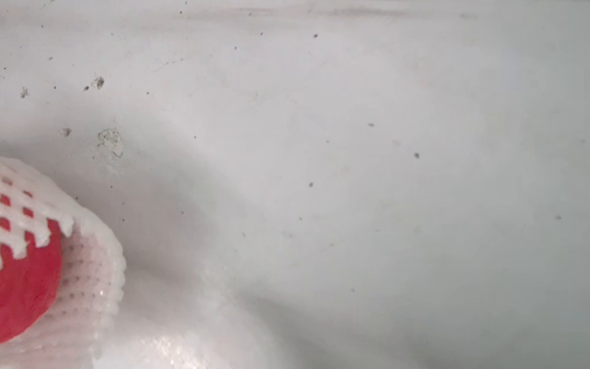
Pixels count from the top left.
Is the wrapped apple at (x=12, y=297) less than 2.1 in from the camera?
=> no
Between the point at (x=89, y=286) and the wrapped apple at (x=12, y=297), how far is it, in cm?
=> approx. 2.4 cm
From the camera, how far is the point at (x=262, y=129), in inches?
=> approx. 6.3 in
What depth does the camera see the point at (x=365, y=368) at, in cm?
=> approx. 15.0 cm
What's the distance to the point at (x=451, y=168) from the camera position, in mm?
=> approx. 151 mm
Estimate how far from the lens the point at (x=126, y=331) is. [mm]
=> approx. 161 mm
